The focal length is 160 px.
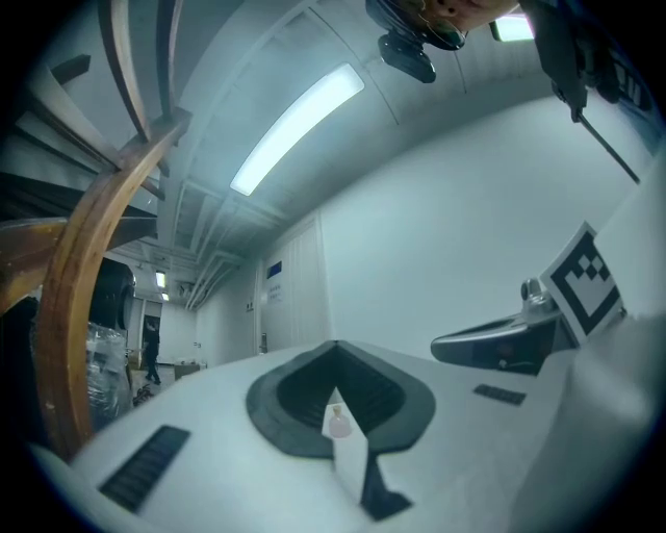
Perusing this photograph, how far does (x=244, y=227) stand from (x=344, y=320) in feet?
5.46

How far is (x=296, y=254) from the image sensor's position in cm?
128.2

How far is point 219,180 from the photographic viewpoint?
1182mm

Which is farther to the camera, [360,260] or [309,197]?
[309,197]

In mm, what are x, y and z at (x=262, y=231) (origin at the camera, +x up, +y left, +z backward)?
(425, 901, -1864)

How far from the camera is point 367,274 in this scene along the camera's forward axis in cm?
83.7

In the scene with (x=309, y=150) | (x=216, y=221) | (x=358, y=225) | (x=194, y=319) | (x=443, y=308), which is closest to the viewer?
(x=443, y=308)

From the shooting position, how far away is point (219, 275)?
2.38 m

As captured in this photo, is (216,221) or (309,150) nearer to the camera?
(309,150)

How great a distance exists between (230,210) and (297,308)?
1.10 m

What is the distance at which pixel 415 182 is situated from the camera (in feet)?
2.54

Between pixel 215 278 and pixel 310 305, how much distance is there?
2464 mm

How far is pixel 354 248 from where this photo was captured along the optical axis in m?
0.93

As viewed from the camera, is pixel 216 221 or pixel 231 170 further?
pixel 216 221

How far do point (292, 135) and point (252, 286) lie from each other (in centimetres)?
154.8

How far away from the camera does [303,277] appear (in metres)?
1.16

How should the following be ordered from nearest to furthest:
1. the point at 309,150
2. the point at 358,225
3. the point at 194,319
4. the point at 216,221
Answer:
the point at 358,225 < the point at 309,150 < the point at 216,221 < the point at 194,319

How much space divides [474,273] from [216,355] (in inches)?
138.79

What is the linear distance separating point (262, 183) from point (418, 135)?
4.477 feet

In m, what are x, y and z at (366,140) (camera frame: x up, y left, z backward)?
(1.030, -0.269, -1.076)

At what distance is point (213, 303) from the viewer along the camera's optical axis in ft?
9.25

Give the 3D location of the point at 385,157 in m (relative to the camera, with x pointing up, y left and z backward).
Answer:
(0.755, -0.361, -0.947)

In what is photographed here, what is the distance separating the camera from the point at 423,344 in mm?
581
